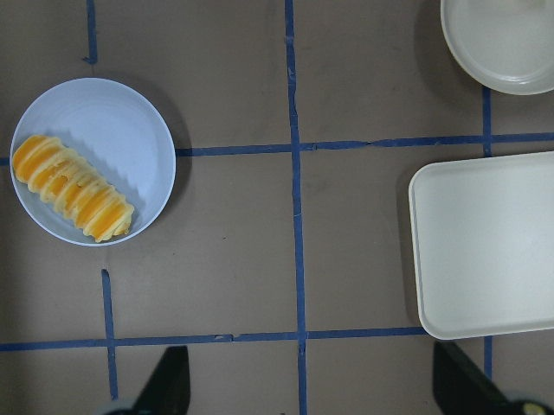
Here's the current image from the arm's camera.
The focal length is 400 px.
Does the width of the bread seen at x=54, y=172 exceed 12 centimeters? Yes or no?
No.
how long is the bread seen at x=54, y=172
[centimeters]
Approximately 15.6 centimeters.
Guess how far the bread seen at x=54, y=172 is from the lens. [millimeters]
Approximately 460 millimeters.
